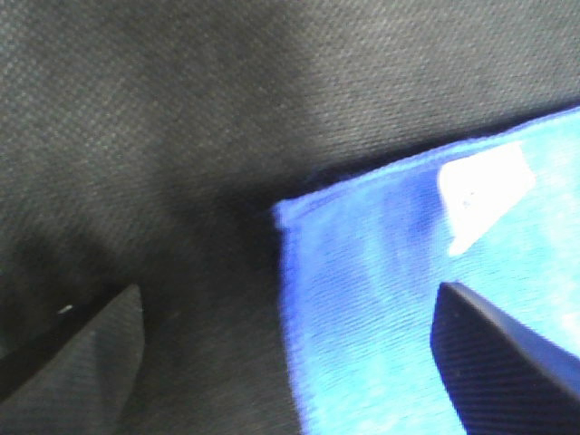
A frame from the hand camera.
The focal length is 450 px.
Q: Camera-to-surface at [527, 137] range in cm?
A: 13.6
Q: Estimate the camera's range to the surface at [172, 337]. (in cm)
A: 12.2
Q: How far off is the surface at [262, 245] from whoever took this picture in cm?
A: 12.4
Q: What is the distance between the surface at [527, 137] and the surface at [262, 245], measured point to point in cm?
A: 8.6
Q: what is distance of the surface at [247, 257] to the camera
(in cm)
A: 12.3
